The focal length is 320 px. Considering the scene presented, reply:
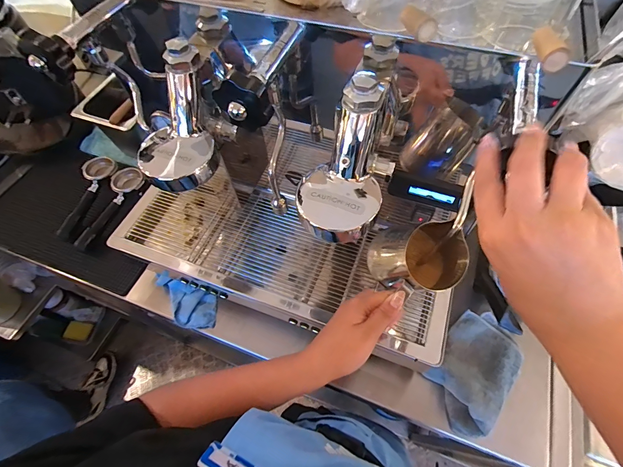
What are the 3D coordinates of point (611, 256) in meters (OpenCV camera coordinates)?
(0.183, 0.014, 0.195)

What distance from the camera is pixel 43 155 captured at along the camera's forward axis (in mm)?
792

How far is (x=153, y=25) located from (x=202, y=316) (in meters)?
0.482

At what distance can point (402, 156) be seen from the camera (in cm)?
51.8

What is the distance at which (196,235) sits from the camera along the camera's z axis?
59.3 centimetres

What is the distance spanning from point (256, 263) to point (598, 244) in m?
0.500

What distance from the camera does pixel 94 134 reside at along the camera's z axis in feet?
2.843

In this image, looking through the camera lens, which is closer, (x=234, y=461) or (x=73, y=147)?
(x=234, y=461)

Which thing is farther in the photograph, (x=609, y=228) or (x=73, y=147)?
(x=73, y=147)

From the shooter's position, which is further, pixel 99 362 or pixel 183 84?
pixel 99 362

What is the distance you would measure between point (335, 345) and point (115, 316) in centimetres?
138.7

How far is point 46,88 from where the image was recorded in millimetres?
776

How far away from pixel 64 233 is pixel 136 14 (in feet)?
1.577

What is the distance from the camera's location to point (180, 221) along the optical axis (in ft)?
2.015

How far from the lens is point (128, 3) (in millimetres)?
416

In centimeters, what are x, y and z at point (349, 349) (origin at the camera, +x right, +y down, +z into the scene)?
(3.8, 11.5, 31.6)

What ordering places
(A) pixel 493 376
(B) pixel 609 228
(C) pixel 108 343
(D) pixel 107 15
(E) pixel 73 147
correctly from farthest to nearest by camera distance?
1. (C) pixel 108 343
2. (E) pixel 73 147
3. (A) pixel 493 376
4. (D) pixel 107 15
5. (B) pixel 609 228

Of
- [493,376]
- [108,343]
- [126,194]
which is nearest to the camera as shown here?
[493,376]

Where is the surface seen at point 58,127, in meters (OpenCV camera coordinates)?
(-0.654, -0.275, 0.825)

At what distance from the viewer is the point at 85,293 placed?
119.7 cm

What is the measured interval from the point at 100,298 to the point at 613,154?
4.743 feet

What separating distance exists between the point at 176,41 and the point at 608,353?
47.0 cm

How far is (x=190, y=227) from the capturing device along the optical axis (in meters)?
0.605
